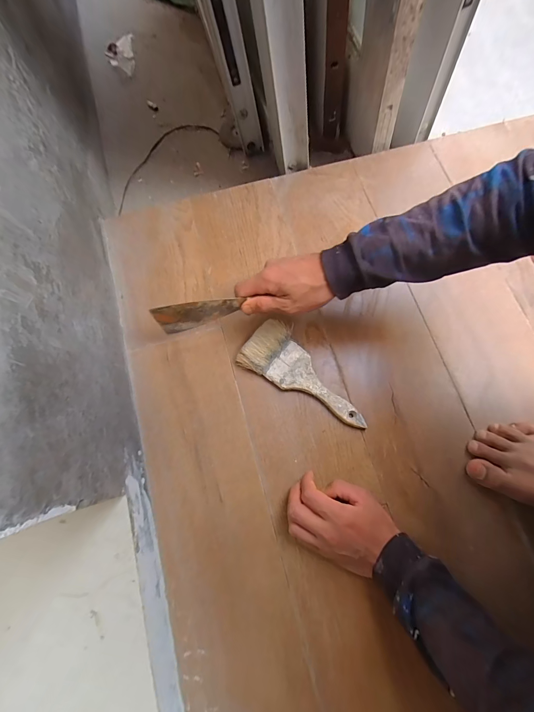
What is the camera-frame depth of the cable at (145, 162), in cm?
67.7
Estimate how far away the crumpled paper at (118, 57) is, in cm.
76.8
